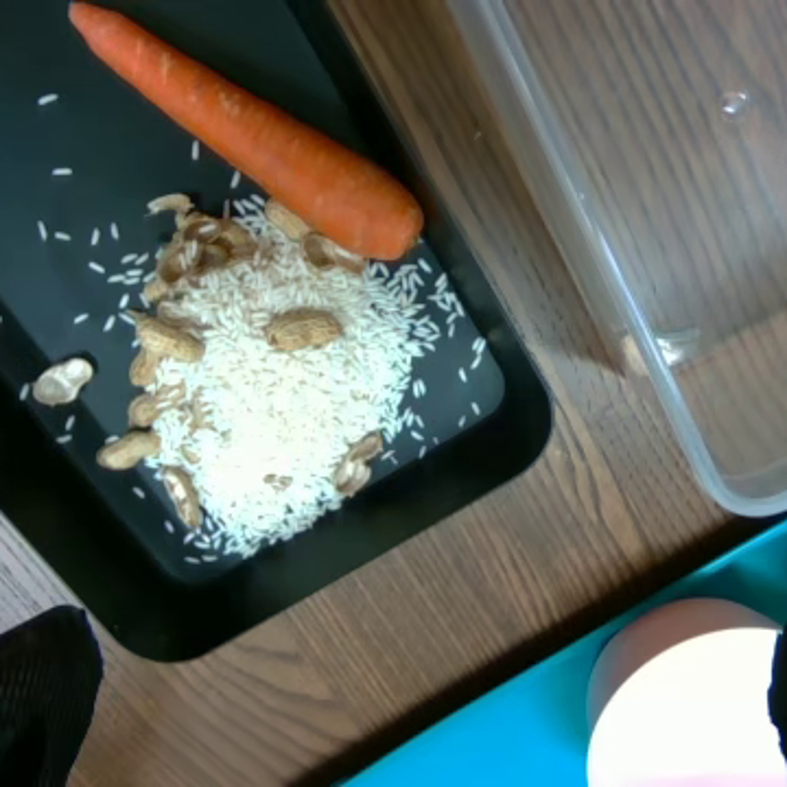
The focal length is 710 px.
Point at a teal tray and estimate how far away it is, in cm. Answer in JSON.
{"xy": [510, 742], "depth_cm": 34.4}
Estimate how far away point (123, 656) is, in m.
0.315
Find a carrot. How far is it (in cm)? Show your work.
Pixel: (315, 175)
Endpoints: (221, 155), (259, 99)
Size in the image = √((259 - 221)² + (155 - 99)²) = 68 px
Physical size ≈ 2.2 cm
Depth = focal length × physical size / size in the image = 710 × 2.2 / 68 = 23.0 cm
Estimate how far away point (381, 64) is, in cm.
25.4
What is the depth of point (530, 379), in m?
0.275
